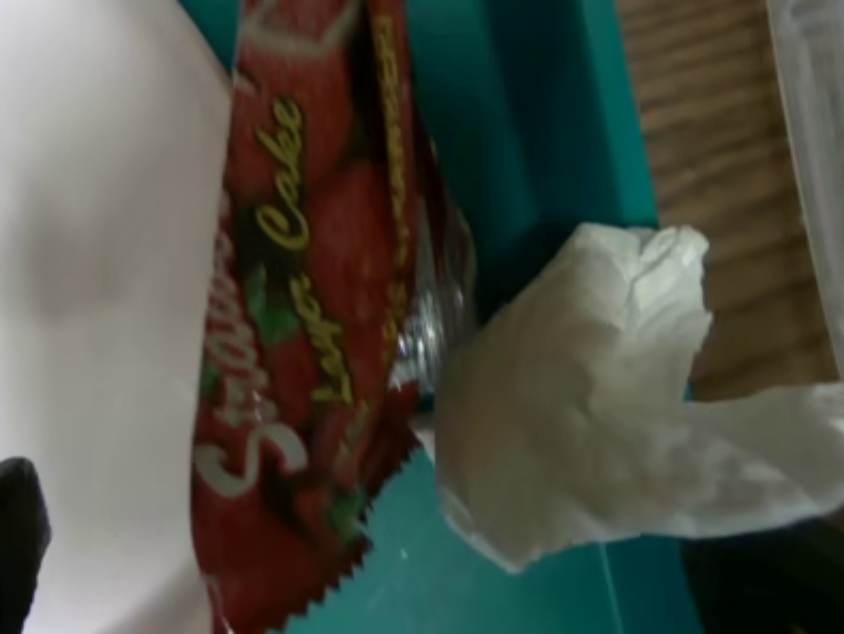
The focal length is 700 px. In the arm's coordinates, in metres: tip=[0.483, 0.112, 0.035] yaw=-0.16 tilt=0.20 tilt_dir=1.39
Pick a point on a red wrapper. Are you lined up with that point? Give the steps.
Red wrapper: pixel (303, 423)
Where the gripper would land: (359, 448)
Gap right in the picture ≈ -0.008 m
Gap up in the picture ≈ 0.016 m
Picture right, in the arm's axes = (cos(yaw), sin(yaw)) = (cos(-0.16), sin(-0.16)) = (0.987, -0.159)
Picture up, in the arm's axes = (-sin(yaw), cos(yaw)) = (0.159, 0.987)
Move = gap right × picture right + gap up × picture up = -0.008 × (0.987, -0.159) + 0.016 × (0.159, 0.987) = (-0.005, 0.017) m
Target = tip + move = (0.483, 0.112) + (-0.005, 0.017) = (0.478, 0.129) m
Length of the move = √((-0.005)² + 0.017²) = 0.018 m
Lined up (within 0.02 m)? 0.018 < 0.02, so yes
